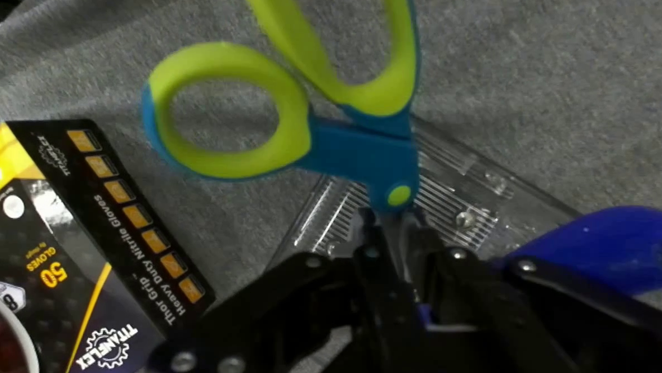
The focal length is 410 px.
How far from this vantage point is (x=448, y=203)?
22.3 centimetres

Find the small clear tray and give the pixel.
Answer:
(450,211)

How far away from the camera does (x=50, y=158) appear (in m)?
0.20

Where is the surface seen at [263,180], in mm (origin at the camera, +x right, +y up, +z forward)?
(-39, 3, 233)

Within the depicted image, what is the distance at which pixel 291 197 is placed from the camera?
23.3cm

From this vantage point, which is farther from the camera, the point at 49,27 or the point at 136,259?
the point at 49,27

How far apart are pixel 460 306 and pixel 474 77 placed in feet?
0.47

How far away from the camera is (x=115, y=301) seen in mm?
190

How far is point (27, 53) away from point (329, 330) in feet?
0.79

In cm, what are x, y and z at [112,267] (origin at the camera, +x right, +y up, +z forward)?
(-10.3, -3.8, 19.1)

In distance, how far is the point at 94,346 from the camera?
19.3cm

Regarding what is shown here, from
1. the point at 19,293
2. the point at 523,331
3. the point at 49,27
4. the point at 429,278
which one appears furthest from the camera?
the point at 49,27

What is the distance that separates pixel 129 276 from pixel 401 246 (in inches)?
5.17

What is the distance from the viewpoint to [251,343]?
8.9 cm

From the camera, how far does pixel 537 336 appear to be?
85mm

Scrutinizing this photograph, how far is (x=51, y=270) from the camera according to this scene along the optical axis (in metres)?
0.19

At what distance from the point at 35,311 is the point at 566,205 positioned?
10.68 inches

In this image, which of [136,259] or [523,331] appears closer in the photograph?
[523,331]
